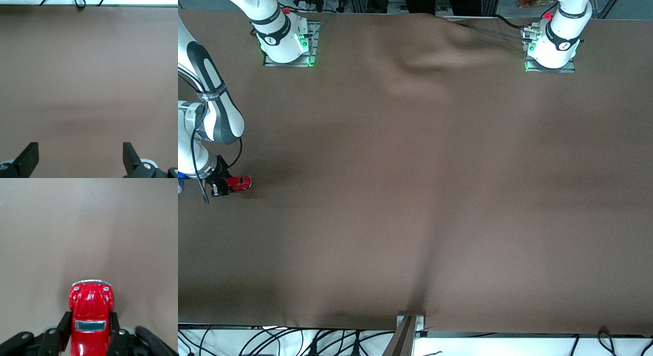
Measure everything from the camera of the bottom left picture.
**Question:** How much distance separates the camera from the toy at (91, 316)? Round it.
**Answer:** about 5 inches

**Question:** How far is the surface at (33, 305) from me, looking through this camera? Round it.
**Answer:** about 7 inches

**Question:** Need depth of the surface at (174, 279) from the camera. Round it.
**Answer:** about 6 inches

